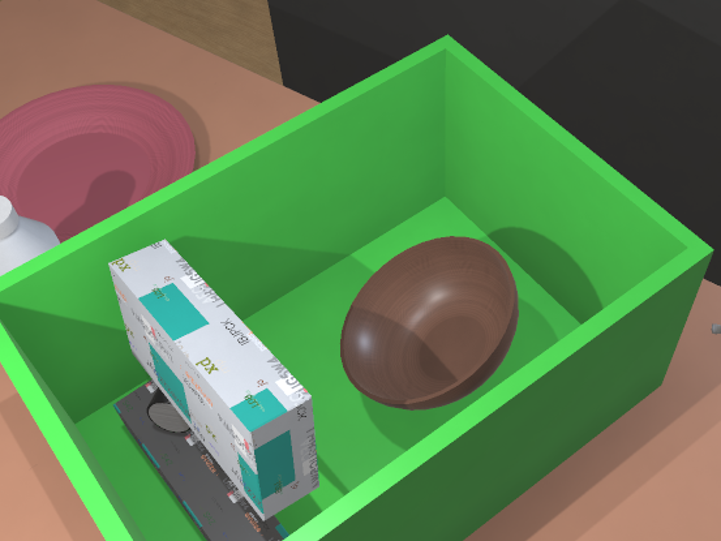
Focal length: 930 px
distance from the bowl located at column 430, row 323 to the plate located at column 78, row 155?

approx. 0.39 m

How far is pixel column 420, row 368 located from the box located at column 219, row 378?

approx. 0.18 m

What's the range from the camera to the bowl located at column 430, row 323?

approx. 0.69 m

